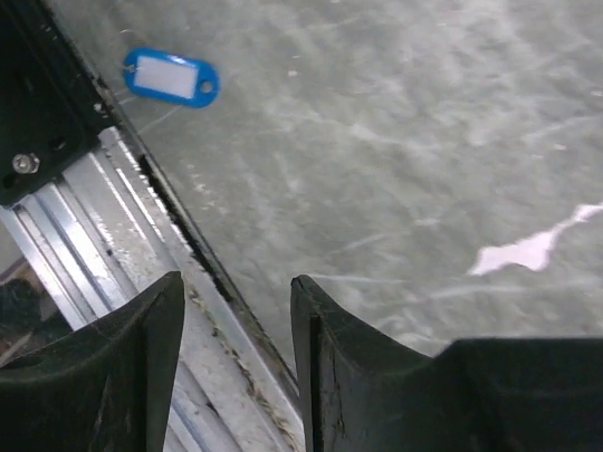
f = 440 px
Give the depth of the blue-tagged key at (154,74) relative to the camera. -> 21.4 cm
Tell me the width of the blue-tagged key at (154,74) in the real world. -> 2.2 cm
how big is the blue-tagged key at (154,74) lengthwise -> 4.8 cm
